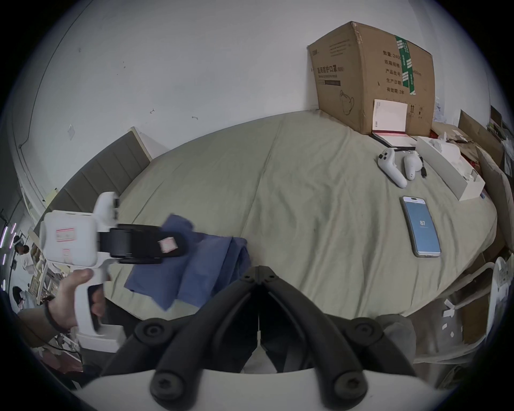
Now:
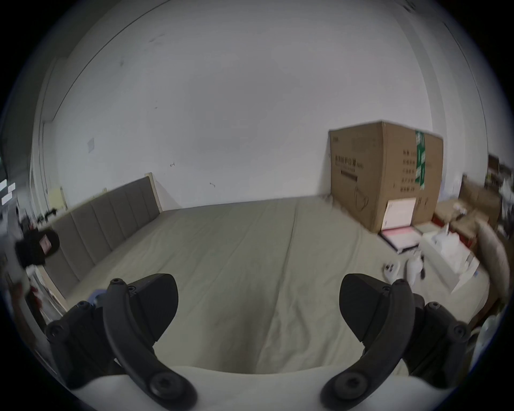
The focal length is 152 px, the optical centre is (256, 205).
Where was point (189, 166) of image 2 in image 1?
[168, 106]
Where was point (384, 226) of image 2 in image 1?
[375, 127]
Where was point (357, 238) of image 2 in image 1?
[345, 135]
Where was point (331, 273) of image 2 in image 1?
[317, 161]
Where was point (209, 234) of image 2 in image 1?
[194, 157]
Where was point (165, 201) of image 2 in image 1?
[153, 149]
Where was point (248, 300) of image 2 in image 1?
[228, 194]
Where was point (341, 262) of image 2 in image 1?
[328, 153]
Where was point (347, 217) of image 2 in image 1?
[336, 122]
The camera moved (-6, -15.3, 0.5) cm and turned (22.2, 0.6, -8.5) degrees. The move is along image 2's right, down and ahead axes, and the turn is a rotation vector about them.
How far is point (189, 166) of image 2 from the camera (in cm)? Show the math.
Match in image 1: (168, 106)
Lens distortion: too large to triangulate
Depth ≈ 111.7 cm
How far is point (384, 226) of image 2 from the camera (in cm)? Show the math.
Match in image 1: (375, 127)
Lens distortion: too large to triangulate
Depth ≈ 53.1 cm
